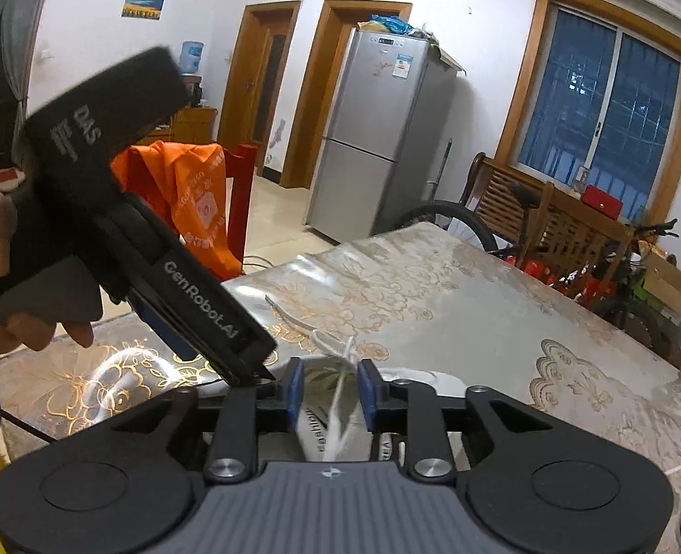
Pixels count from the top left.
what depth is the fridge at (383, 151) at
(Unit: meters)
2.01 m
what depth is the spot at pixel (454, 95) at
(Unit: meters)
2.19 m
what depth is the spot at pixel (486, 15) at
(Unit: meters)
1.86 m
